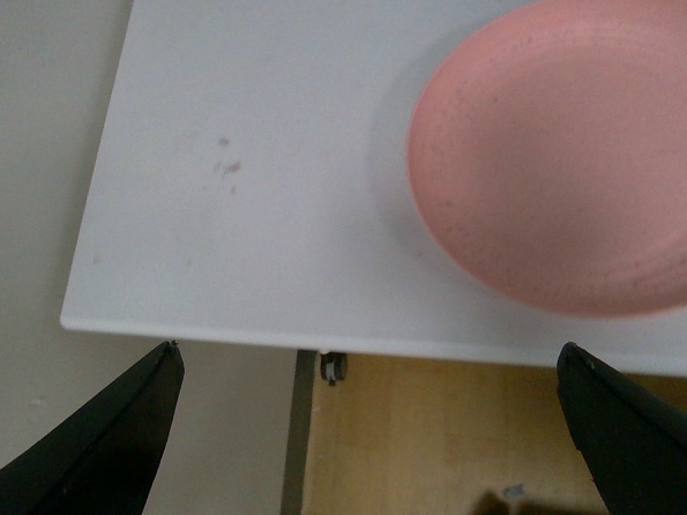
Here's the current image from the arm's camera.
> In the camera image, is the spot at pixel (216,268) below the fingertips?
No
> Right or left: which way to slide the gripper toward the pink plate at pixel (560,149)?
Right
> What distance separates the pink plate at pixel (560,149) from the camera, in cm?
31.5 cm
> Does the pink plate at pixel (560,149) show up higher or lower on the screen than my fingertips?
Higher
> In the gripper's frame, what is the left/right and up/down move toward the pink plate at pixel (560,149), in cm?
15.9 cm right and 2.9 cm down
